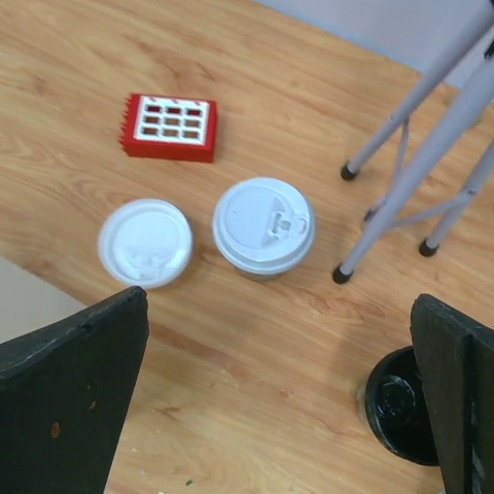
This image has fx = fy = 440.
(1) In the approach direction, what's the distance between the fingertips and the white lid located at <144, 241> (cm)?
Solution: 20.9 cm.
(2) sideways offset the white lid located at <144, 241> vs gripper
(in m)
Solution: 0.150 m left.
